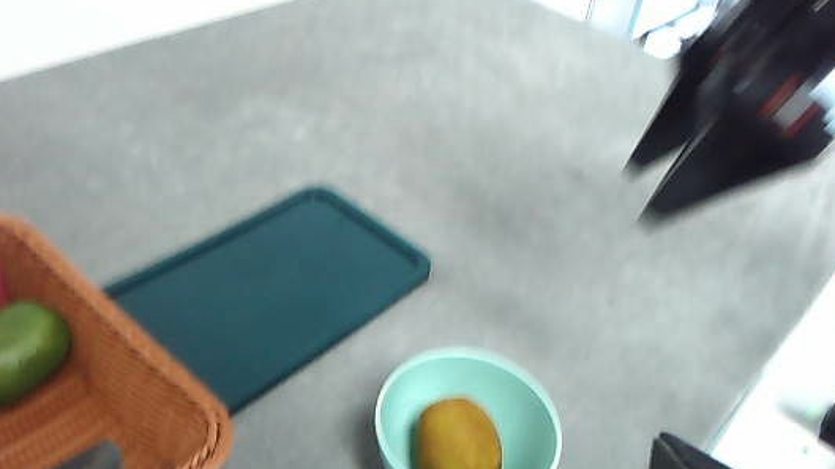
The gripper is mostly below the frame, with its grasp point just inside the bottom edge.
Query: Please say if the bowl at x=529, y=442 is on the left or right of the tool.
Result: right
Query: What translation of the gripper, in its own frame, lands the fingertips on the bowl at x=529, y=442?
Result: right by 9.3 cm, down by 19.7 cm, forward by 31.1 cm
